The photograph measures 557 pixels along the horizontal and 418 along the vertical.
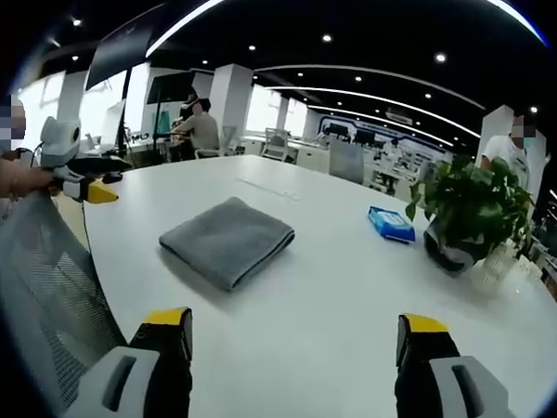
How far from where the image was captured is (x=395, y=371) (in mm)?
131

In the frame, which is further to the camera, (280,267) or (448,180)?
(448,180)

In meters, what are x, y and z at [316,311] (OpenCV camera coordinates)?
(0.047, 0.132, 0.222)

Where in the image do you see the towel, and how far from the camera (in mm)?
(227, 239), 301 mm

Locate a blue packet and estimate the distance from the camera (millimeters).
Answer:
(392, 224), 467 millimeters

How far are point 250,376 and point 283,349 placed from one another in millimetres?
49

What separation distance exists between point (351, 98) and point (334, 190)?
5418 mm

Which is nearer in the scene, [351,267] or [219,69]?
[351,267]

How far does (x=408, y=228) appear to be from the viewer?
452 millimetres

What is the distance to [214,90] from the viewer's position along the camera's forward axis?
328.6 centimetres

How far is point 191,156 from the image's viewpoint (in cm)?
211.7

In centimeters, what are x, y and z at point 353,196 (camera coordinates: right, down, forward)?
(32.3, -5.6, 80.1)

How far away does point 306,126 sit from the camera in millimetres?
5324

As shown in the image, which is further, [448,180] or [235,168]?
[235,168]

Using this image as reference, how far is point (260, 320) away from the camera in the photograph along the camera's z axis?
7.87 inches

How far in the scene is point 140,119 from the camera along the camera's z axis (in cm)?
274.0

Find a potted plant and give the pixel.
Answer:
(472, 212)

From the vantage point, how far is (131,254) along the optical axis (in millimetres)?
249

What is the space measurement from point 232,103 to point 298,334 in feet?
13.339

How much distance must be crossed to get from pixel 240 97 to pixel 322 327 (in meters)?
4.240
